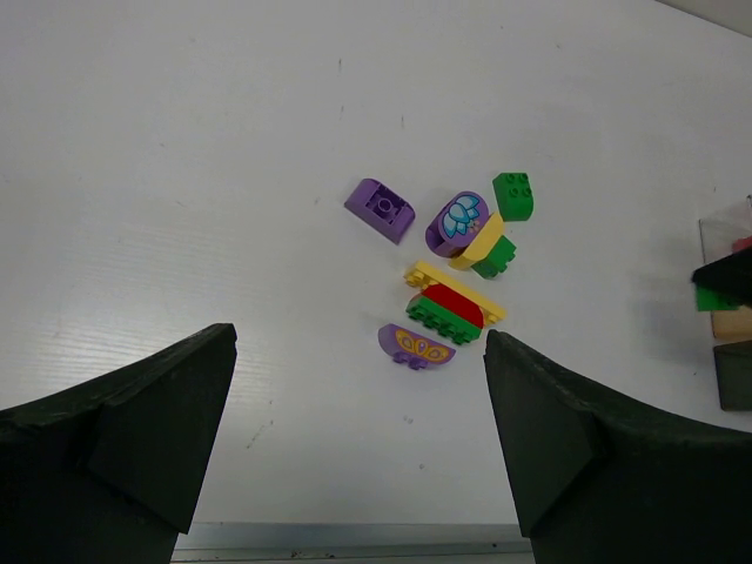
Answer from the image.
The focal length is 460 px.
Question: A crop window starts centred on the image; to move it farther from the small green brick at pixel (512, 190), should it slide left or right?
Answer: left

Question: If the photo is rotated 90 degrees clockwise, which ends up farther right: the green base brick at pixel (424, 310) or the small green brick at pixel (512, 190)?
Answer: the small green brick

